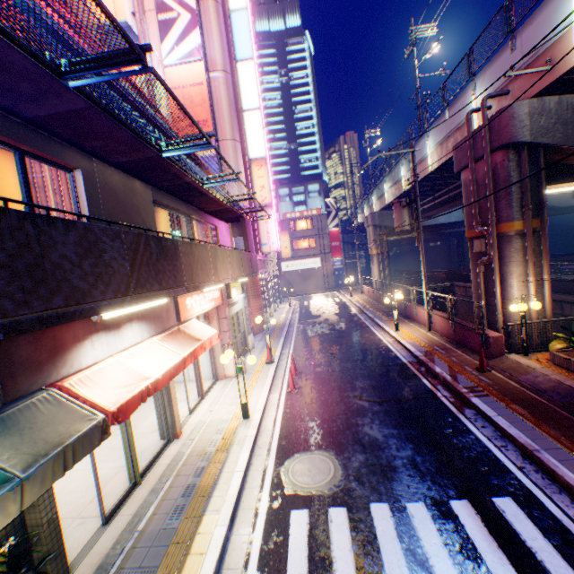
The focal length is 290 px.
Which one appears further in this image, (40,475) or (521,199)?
(521,199)

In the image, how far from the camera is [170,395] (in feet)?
26.5

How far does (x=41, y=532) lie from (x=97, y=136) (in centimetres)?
638

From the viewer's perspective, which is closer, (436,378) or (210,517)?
(210,517)

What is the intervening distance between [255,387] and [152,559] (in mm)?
6561

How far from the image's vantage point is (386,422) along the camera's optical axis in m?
8.09

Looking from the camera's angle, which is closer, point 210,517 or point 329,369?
point 210,517

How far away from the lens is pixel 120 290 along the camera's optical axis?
4.26m

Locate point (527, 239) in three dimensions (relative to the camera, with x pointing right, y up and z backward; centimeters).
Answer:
(903, 177, -1077)

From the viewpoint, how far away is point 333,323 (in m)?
21.7

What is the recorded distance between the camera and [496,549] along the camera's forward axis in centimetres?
442

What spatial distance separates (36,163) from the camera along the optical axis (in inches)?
198

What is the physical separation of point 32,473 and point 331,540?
4.58m

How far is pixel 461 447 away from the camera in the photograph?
22.0 ft

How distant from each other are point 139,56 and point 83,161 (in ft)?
10.3

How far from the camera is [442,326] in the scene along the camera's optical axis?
47.0 ft

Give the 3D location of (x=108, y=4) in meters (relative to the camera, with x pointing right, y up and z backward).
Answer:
(-10.34, 16.44, -16.67)

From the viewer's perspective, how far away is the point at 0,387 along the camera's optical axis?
3412 mm

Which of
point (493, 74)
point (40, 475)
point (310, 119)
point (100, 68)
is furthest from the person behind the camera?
point (310, 119)

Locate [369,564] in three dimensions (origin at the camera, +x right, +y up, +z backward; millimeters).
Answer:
(1269, -4292, -4438)

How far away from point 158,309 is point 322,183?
69864mm

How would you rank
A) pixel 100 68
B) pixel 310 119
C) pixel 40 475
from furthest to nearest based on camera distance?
pixel 310 119 → pixel 100 68 → pixel 40 475

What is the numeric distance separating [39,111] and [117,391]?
14.8 ft
